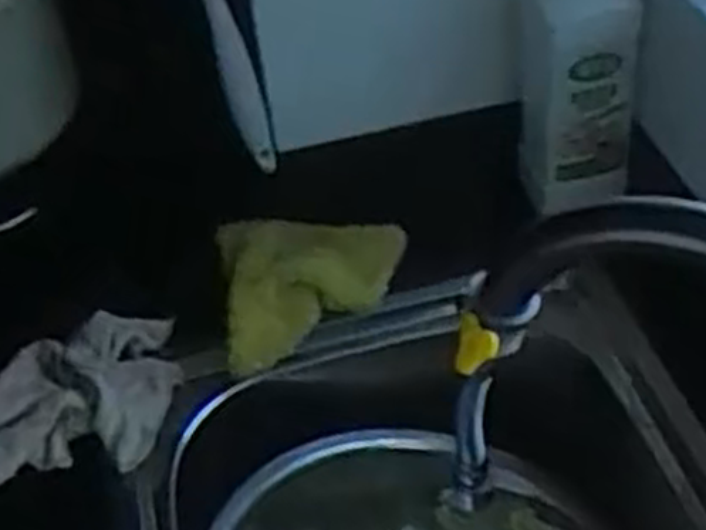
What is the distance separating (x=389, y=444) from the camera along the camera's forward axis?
0.918 metres

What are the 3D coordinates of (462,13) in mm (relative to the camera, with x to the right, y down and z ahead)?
(105, -242, 1093)

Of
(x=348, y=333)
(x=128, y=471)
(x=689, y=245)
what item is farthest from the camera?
(x=348, y=333)

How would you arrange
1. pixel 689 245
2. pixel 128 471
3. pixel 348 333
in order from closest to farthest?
pixel 689 245 → pixel 128 471 → pixel 348 333

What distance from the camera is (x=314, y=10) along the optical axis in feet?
3.769

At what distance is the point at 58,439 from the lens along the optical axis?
81.3 cm

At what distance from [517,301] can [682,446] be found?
35.1 cm

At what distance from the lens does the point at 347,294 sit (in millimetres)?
890

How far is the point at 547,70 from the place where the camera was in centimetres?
86.3

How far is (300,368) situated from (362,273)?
0.094 meters

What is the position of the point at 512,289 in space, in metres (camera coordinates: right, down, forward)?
(0.067, 0.010, 0.475)

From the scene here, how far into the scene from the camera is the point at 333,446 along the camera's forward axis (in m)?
0.902

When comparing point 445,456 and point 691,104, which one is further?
point 445,456

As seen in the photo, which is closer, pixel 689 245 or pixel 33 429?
pixel 689 245

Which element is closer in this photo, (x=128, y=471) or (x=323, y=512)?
(x=128, y=471)

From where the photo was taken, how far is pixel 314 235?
3.112 feet

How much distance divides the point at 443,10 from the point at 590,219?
2.274 ft

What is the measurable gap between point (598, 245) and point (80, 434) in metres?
0.496

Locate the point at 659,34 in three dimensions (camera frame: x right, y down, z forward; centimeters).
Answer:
(21.8, -16.3, 80.4)

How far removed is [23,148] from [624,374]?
0.514 meters

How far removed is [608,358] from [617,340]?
1.8 cm

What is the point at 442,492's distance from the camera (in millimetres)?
914

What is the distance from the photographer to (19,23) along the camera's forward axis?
0.900 m
